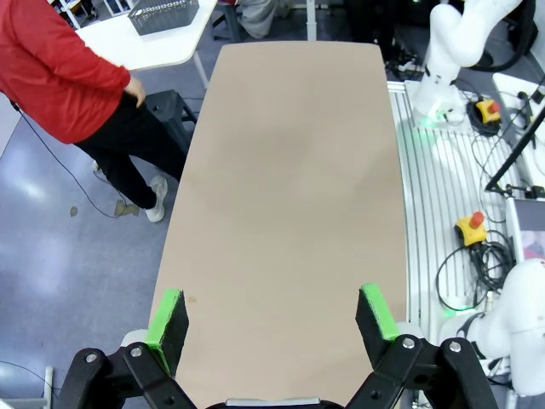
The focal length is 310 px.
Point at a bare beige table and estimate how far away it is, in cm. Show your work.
Pixel: (289, 196)
Edge pixels: (169, 225), (404, 225)
Apparent size = 404 - 169 = 235 px
Actual size ≈ 60.0 cm
Distance = focal length · actual size / apparent size = 310 · 60.0 / 235 = 79.1 cm
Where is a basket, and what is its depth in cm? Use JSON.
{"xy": [162, 13], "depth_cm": 114.2}
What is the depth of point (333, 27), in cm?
234.8
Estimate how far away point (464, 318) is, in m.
0.632
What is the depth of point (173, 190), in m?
1.887
